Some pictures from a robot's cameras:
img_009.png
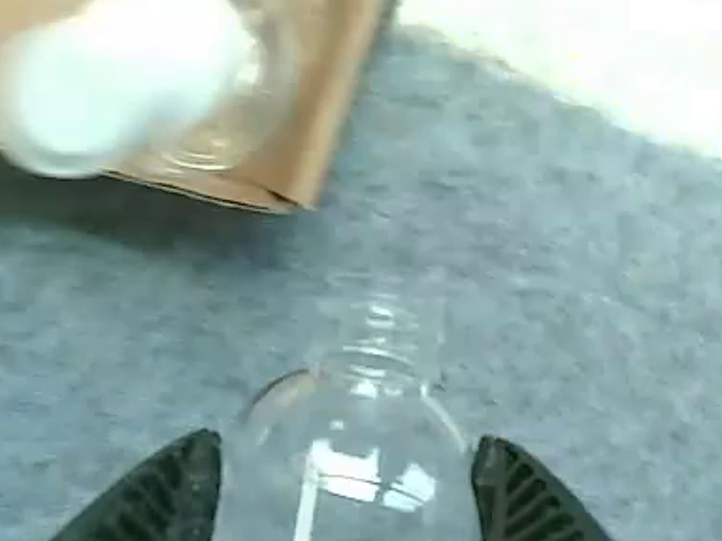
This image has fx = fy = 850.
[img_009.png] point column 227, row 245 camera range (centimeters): 24.5
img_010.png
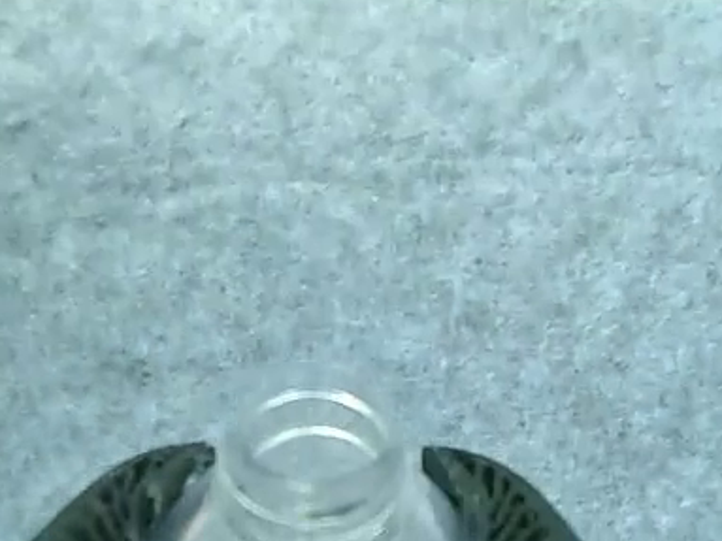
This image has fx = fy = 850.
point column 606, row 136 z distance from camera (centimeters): 20.0
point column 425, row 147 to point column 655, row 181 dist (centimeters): 5.5
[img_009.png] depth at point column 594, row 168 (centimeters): 25.2
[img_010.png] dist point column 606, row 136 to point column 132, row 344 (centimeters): 12.0
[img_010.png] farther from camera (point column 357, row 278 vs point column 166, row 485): point column 357, row 278
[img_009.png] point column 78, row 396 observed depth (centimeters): 24.6
